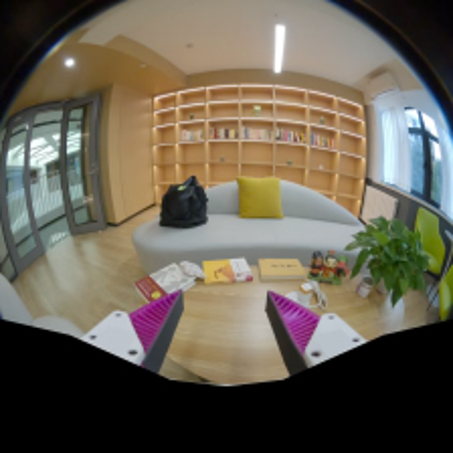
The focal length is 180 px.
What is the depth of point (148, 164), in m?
2.784
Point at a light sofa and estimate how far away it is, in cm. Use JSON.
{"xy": [243, 227], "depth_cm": 134.5}
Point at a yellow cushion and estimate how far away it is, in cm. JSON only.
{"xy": [259, 197], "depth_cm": 151.1}
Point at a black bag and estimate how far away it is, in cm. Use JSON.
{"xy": [185, 203], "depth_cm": 122.3}
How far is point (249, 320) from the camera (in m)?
0.517
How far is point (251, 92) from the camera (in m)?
2.277
